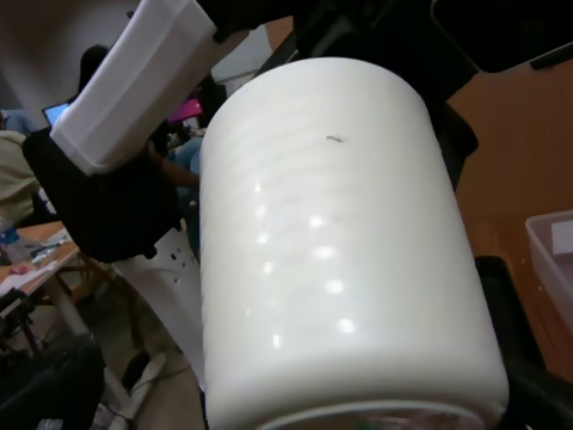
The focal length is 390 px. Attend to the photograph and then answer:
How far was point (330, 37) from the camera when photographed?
138 mm

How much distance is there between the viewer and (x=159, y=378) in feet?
6.68

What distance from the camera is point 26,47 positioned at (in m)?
4.02

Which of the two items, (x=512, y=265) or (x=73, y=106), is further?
(x=512, y=265)

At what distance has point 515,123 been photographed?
799 mm

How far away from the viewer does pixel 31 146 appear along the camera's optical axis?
316mm

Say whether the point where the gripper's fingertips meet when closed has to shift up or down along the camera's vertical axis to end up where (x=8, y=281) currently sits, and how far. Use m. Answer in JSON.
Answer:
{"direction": "down", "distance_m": 0.209}

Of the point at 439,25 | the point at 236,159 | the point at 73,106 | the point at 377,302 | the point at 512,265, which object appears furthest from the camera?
the point at 512,265

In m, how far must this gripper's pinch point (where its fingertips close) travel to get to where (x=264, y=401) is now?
0.03

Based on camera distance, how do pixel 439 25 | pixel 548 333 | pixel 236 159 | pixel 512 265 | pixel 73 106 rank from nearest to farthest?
pixel 236 159 → pixel 439 25 → pixel 73 106 → pixel 548 333 → pixel 512 265

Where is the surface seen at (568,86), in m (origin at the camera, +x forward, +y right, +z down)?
(0.746, 0.543, -0.247)

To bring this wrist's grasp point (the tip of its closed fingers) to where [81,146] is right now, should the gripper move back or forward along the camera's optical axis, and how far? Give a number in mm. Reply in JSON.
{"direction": "forward", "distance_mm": 220}

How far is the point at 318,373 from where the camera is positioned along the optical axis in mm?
61

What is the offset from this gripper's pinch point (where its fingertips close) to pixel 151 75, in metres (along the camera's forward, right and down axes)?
(0.168, -0.091, -0.130)

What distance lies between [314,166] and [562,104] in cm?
89.3

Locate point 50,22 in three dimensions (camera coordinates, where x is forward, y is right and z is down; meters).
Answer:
(3.845, -2.384, -1.952)

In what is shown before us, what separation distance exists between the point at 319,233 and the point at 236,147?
33 mm

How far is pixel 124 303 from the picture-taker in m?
2.60

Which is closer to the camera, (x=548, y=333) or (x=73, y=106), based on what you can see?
(x=73, y=106)

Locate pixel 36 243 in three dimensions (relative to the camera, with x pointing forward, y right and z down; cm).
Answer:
(166.1, -108.7, 12.2)

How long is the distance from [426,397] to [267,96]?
7.2 cm

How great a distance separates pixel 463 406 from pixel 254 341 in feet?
0.12

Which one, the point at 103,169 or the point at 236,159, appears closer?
the point at 236,159

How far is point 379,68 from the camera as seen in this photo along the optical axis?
10.1cm

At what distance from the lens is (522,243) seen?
78.1 cm

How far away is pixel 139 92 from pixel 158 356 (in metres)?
2.14

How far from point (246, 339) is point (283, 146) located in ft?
0.14
